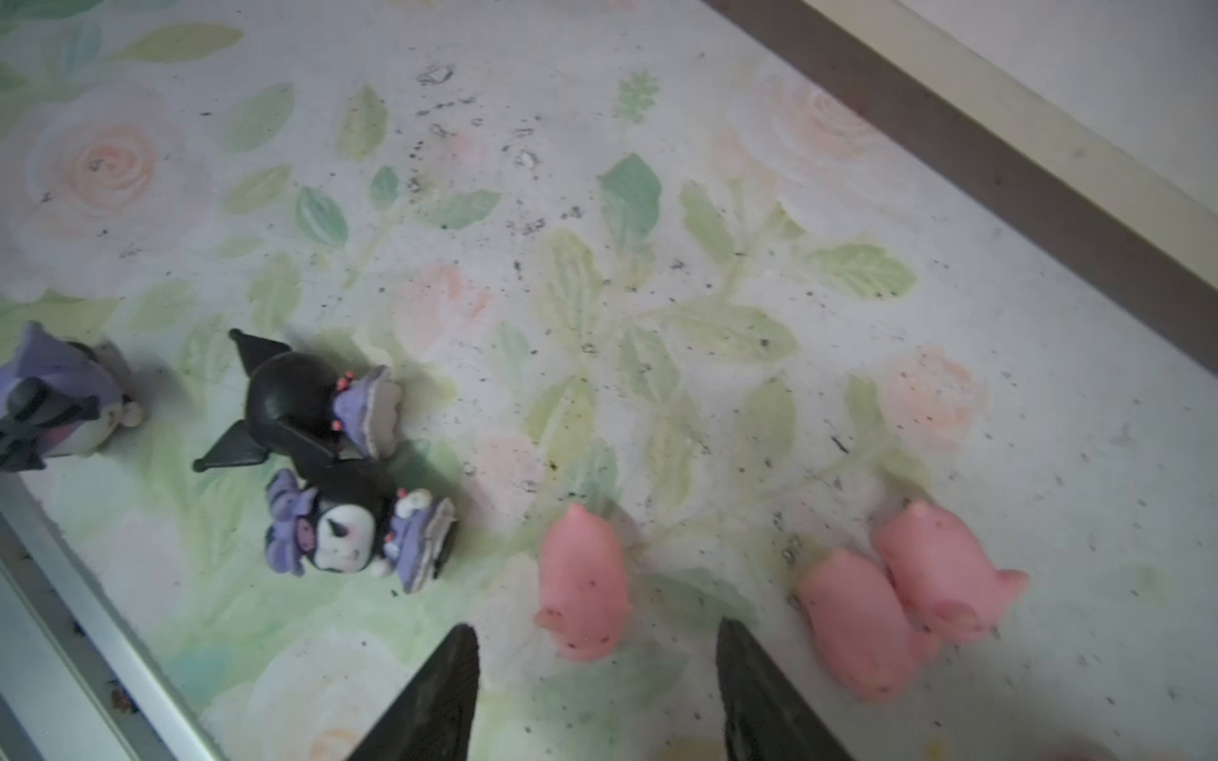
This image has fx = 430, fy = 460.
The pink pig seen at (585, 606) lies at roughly 6 inches from the camera.
